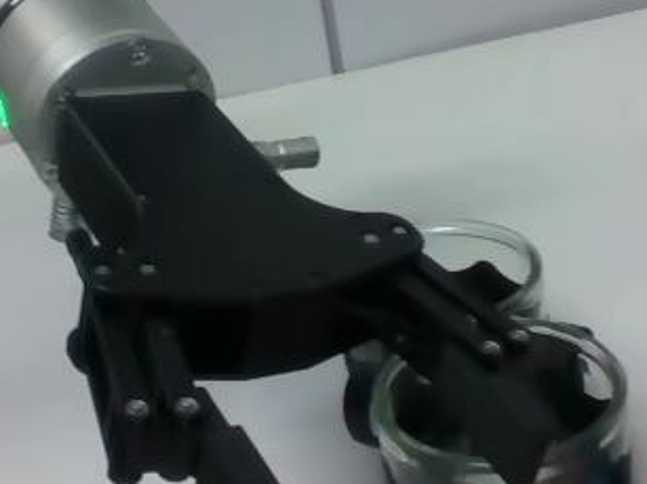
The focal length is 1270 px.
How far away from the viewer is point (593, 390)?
40.2 centimetres

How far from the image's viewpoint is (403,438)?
38.4 cm

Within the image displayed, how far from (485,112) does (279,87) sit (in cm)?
13.8

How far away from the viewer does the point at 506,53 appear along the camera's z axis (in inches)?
28.90

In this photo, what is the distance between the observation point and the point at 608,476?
378 mm

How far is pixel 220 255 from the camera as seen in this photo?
0.320 metres

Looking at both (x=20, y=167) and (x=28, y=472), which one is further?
(x=20, y=167)

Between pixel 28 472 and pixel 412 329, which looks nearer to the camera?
pixel 412 329

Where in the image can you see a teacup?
(506, 480)

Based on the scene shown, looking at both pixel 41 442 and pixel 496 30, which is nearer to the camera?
pixel 41 442

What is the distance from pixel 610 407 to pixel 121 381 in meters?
0.162

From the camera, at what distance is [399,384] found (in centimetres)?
41.0

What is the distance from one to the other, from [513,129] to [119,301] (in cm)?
37.8

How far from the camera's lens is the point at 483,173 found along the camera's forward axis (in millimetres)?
609

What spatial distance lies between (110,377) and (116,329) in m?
0.015

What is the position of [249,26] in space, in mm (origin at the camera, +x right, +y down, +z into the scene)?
(-42, -124, 728)

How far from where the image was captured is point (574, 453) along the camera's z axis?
1.213 feet

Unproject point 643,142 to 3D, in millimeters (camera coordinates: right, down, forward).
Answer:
(151, -48, 609)
